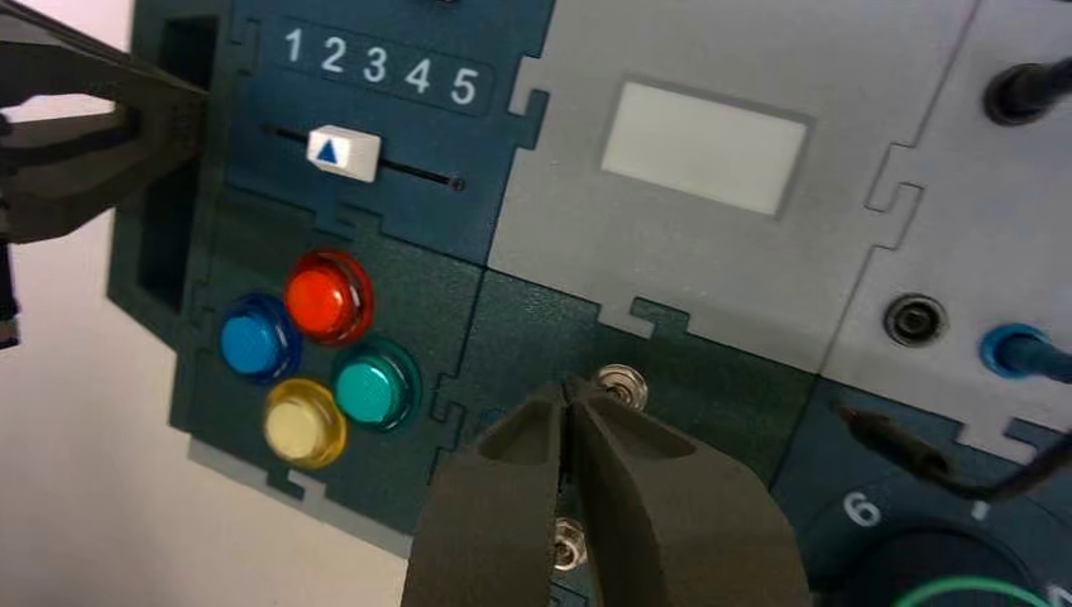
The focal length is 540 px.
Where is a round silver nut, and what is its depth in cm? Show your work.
Location: (620, 378)
Edges: (603, 367), (646, 399)
Apparent size = sqrt((646 - 603)^2 + (399 - 367)^2) = 54 px
True size ≈ 1.6 cm
Depth = focal length * true size / apparent size = 540 * 1.6 / 54 = 16.0 cm
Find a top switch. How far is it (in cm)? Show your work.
Location: (344, 151)
Edges: (308, 144), (378, 160)
Apparent size = sqrt((378 - 308)^2 + (160 - 144)^2) = 72 px
True size ≈ 2.0 cm
Depth = focal length * true size / apparent size = 540 * 2.0 / 72 = 15.0 cm
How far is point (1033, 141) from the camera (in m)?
0.13
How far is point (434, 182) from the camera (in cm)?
16.6
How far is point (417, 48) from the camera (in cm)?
16.1
